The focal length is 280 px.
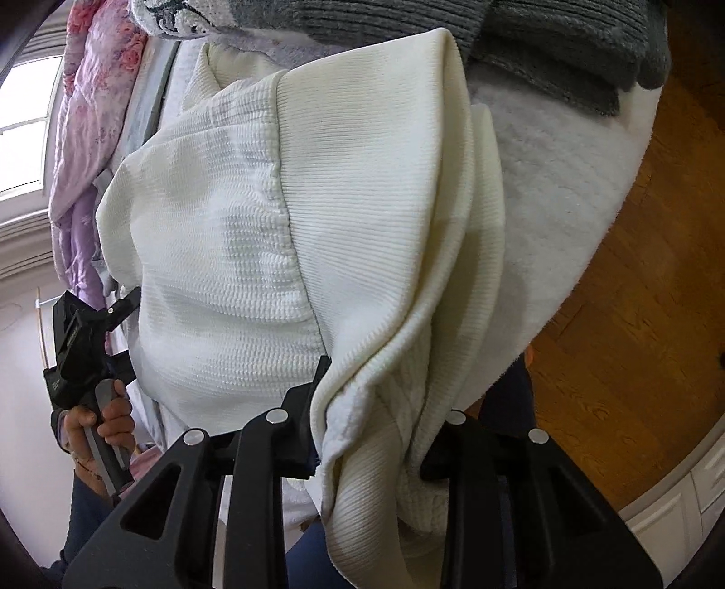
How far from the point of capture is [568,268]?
0.411 feet

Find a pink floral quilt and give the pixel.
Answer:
[90,113]

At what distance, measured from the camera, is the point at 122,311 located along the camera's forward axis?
0.689ft

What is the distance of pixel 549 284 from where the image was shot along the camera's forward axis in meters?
0.132

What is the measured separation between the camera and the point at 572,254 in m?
0.123

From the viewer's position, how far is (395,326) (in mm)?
80
